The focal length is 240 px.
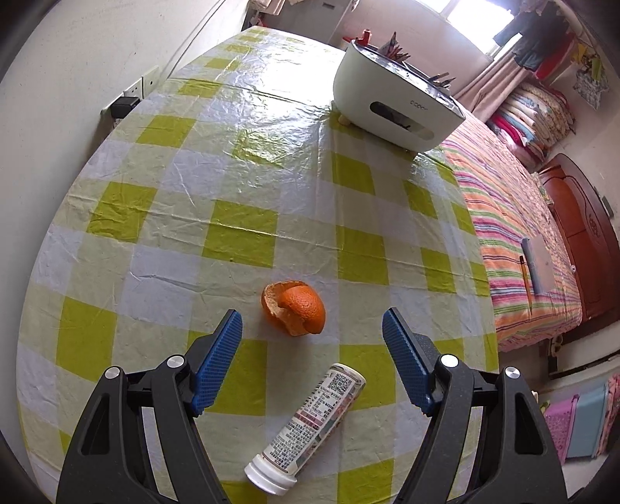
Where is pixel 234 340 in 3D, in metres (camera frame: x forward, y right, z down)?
(0.106, -0.037, 0.041)

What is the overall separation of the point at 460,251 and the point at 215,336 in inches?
13.12

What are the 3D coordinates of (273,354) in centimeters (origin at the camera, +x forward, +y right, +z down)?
(15.9, -2.7, 7.1)

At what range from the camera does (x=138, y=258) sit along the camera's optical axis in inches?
5.80

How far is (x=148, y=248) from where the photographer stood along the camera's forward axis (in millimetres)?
154

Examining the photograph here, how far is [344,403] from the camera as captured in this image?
5.21 inches

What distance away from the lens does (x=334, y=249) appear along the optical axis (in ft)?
0.713

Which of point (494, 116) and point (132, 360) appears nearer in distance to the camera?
point (132, 360)

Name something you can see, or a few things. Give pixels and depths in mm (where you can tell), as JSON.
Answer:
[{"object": "white cap", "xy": [271, 475]}, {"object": "orange peel", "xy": [295, 312], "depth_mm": 146}]

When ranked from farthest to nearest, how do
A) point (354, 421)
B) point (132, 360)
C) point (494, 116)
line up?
point (494, 116)
point (354, 421)
point (132, 360)

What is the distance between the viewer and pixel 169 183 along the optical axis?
7.16 inches

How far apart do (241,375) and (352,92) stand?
34.2 centimetres

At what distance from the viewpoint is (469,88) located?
5.634 ft

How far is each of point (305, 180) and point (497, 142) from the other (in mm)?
1511

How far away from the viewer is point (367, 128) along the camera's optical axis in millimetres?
317

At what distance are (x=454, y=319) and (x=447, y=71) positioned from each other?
284.6cm

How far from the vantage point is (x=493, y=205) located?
0.438m

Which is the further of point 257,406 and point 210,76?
point 210,76
